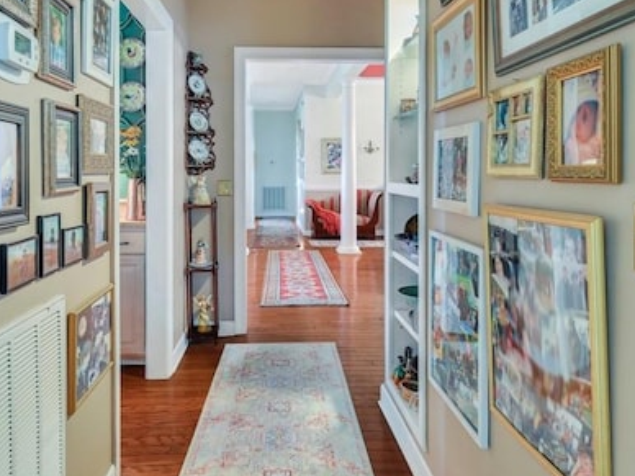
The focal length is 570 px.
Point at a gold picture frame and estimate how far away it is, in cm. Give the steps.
Position in the image: (588, 115)
Endpoints: (580, 180), (591, 53)
Span in pixels = sqrt((591 - 580)**2 + (180 - 53)**2) = 127 px
Physical span ~ 23.4 cm
Distance = focal length * physical span / span in pixels = 570 * 23.4 / 127 = 105.0 cm
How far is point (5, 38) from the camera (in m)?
1.180
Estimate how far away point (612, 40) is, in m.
0.978
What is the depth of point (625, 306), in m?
0.958
